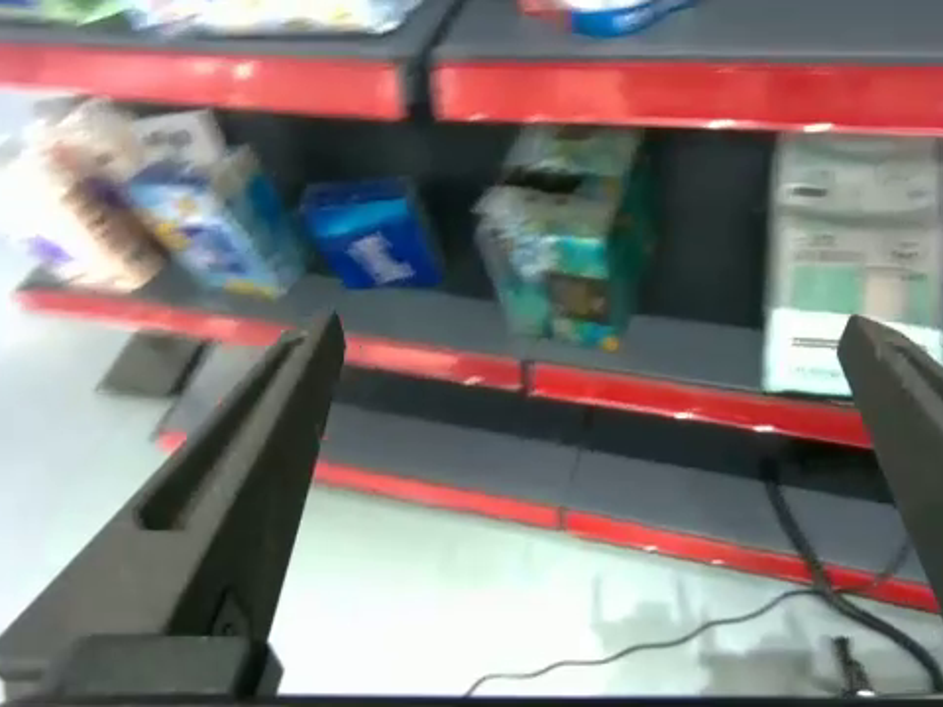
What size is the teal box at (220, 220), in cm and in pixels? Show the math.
Physical size ≈ 19.2 cm
Edge pixels: (184, 166), (270, 295)
Size in pixels = √((270 - 184)² + (295 - 166)²) = 155 px
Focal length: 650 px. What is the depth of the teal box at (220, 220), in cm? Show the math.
Distance from the camera = focal length · physical size / size in pixels = 650 · 19.2 / 155 = 80.5 cm
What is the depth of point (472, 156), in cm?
79.5
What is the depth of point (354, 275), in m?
0.874
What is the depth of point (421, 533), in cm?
117.8
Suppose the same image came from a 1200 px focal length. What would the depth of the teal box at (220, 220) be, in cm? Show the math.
Distance from the camera = focal length · physical size / size in pixels = 1200 · 19.2 / 155 = 148.6 cm
